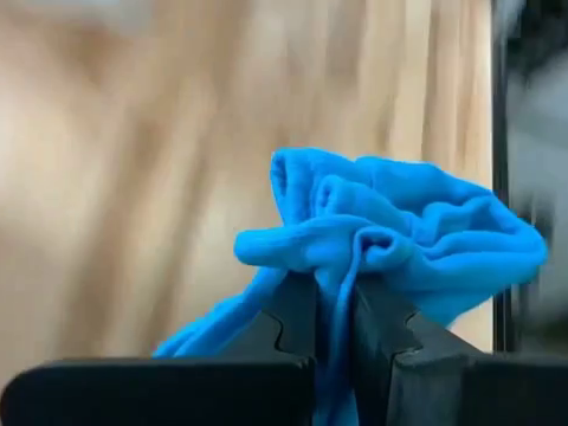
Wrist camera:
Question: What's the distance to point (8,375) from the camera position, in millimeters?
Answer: The camera is 288 millimeters from point (8,375).

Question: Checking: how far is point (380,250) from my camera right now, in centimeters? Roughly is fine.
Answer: That's 9 centimeters.

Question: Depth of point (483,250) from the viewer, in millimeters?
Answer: Approximately 110 millimeters.

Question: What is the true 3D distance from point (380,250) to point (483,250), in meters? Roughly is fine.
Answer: Somewhere around 0.04 meters.

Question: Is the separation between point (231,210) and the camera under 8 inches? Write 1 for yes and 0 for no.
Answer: 0

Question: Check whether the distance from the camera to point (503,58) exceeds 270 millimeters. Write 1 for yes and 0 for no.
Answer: 1

